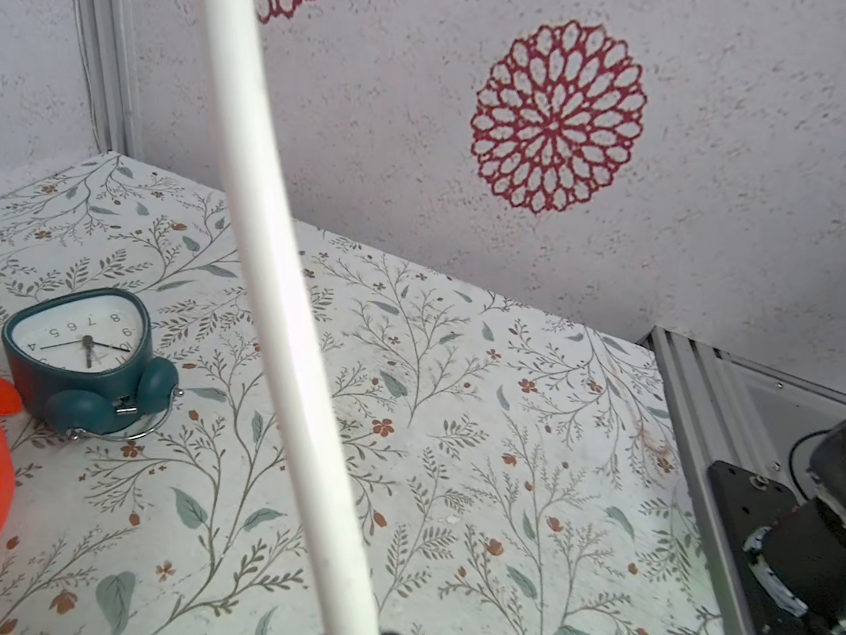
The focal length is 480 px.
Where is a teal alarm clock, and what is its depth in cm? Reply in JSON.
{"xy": [93, 378], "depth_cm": 29.3}
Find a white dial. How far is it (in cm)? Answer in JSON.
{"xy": [83, 333], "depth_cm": 31.2}
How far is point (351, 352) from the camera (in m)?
0.437
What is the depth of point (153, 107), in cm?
63.9
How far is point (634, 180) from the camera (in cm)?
51.3
